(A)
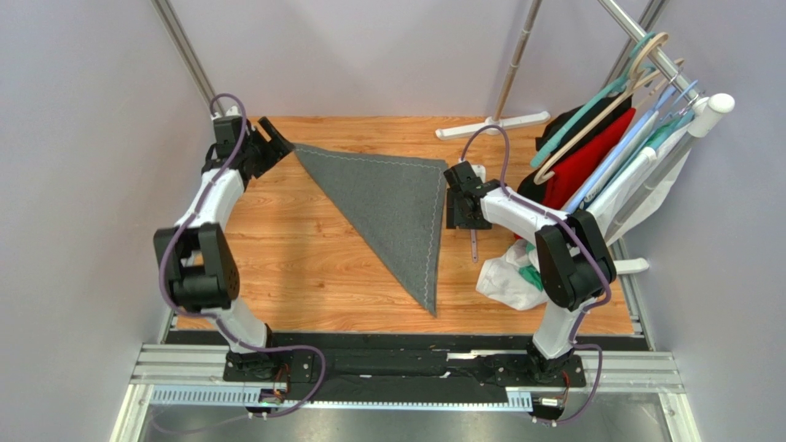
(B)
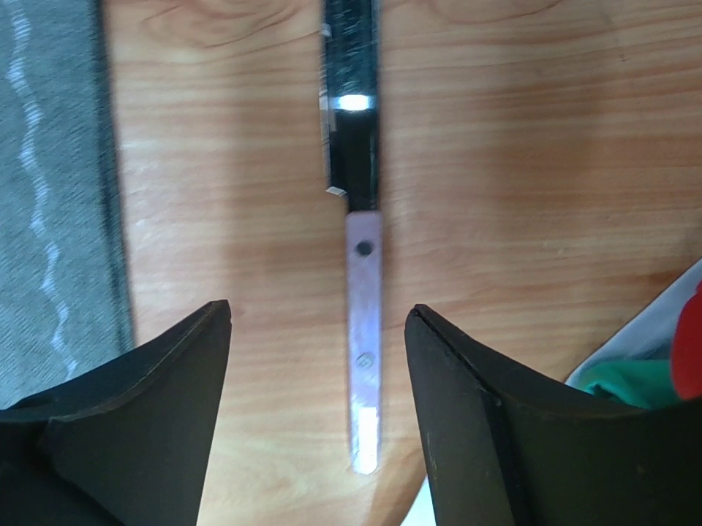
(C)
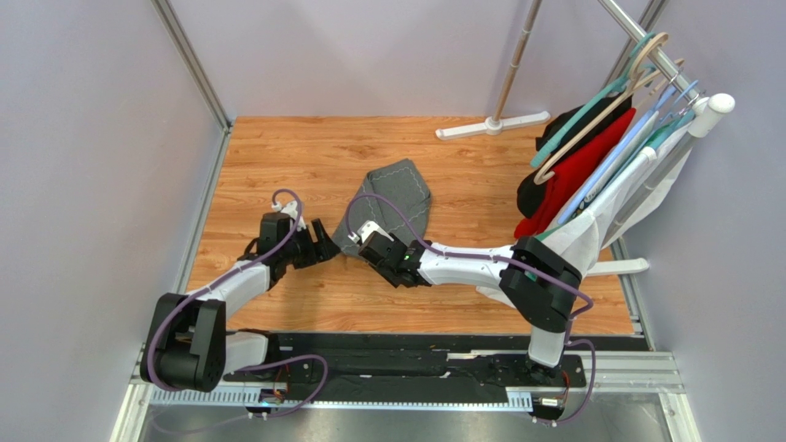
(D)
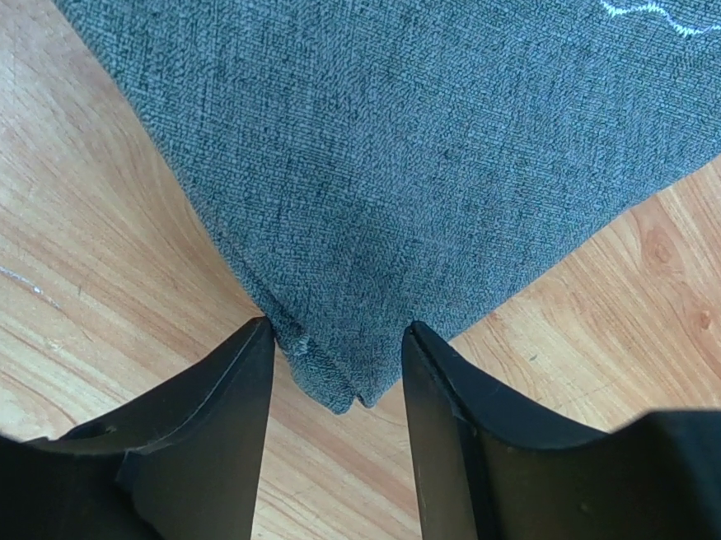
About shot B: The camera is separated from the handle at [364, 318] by 177 mm.
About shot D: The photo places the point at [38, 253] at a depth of 135 mm.
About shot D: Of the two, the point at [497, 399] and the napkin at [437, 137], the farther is the napkin at [437, 137].
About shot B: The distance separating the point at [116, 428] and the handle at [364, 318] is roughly 117 mm.
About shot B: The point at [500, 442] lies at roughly 72 mm from the camera.
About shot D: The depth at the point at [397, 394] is 188 mm.
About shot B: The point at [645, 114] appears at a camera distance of 168 mm.
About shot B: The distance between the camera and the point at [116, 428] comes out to 67 mm.
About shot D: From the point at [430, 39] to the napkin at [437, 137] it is 26 mm.
